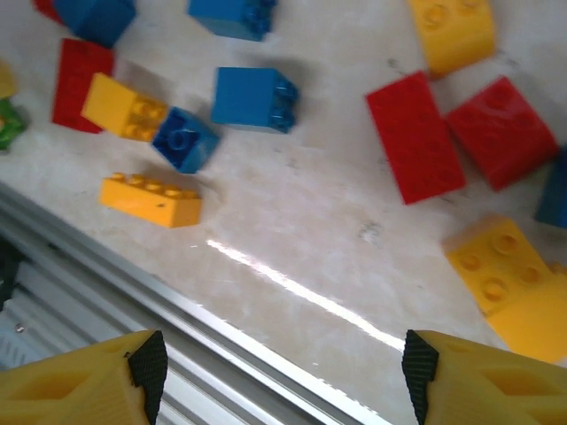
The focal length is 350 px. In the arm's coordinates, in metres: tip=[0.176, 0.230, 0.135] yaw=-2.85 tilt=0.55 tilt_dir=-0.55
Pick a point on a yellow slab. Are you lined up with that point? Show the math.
Yellow slab: at (496, 266)
Spot straight below the gripper: (363, 264)
Error right in the image ≈ 0.064 m
Error up in the image ≈ 0.010 m
Image right, in the arm's axes = (cos(yaw), sin(yaw)) = (cos(-2.85), sin(-2.85)) = (-0.958, -0.287)
Image up, in the arm's axes = (-sin(yaw), cos(yaw)) = (0.287, -0.958)
Move = error right · image right + error up · image up = 0.064 · (-0.958, -0.287) + 0.010 · (0.287, -0.958) = (-0.058, -0.028) m
Target = tip + move = (0.176, 0.230) + (-0.058, -0.028) = (0.118, 0.202) m
Distance to move = √((-0.058)² + (-0.028)²) = 0.064 m
Lined up (within 0.02 m)? 0.064 ≥ 0.02, so no
